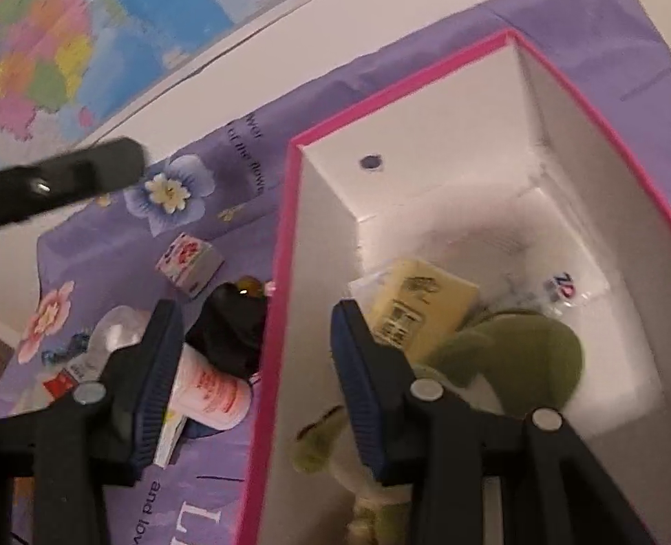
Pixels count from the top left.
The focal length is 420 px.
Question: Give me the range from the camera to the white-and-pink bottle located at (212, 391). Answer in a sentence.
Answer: The z-distance from the camera to the white-and-pink bottle located at (212, 391) is 26.5 centimetres.

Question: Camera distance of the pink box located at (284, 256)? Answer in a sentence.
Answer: From where the picture was taken, the pink box located at (284, 256) is about 22.2 centimetres away.

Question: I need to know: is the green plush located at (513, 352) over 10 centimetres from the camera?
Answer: yes

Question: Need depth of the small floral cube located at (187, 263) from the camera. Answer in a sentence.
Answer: The small floral cube located at (187, 263) is at a depth of 40.3 centimetres.

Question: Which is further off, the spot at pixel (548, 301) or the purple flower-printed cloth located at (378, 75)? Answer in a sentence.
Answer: Between the spot at pixel (548, 301) and the purple flower-printed cloth located at (378, 75), the one lying at greater depth is the purple flower-printed cloth located at (378, 75).

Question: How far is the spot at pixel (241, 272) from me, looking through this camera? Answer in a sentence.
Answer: The spot at pixel (241, 272) has a depth from the camera of 39.4 centimetres.

